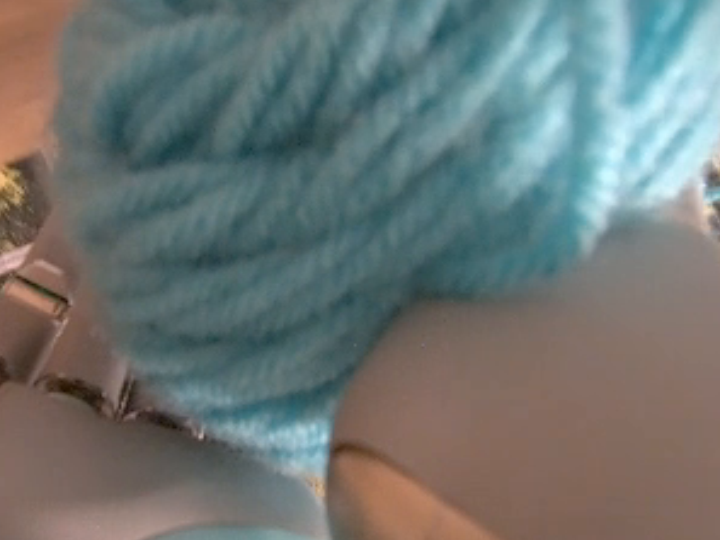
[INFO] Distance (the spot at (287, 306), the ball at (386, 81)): 2.7 cm
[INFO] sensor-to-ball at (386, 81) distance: 6.4 cm
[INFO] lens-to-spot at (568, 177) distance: 6.6 cm
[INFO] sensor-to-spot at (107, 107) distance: 6.5 cm
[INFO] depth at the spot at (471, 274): 6.6 cm
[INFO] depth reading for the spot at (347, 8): 6.3 cm
